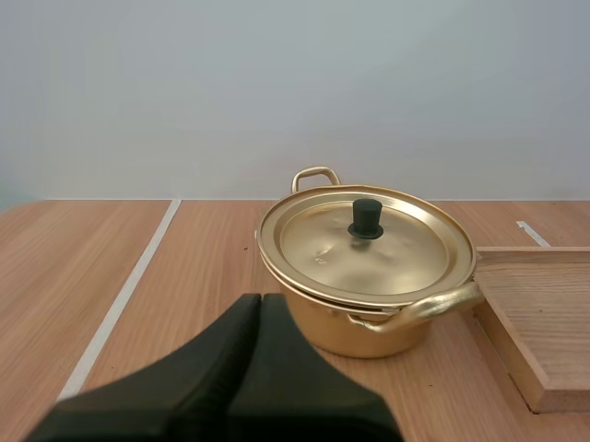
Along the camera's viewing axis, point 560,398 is 0.230 m out.
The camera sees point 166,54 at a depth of 0.401 m.
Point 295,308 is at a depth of 0.261 m.
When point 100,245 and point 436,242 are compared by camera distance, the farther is point 100,245.
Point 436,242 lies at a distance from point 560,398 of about 0.127 m.
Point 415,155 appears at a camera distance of 0.471 m.
